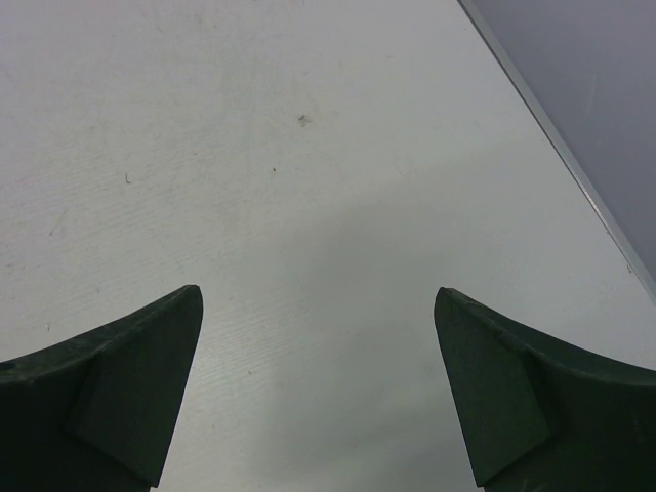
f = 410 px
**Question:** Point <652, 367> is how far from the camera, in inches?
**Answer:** 10.7 in

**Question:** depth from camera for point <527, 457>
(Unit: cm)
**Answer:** 8.3 cm

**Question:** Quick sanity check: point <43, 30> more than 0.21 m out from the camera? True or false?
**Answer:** True

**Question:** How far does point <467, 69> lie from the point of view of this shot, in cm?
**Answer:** 34.5 cm

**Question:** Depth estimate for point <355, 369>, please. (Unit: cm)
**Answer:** 26.2 cm

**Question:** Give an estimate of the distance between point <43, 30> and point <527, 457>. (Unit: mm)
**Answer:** 444 mm

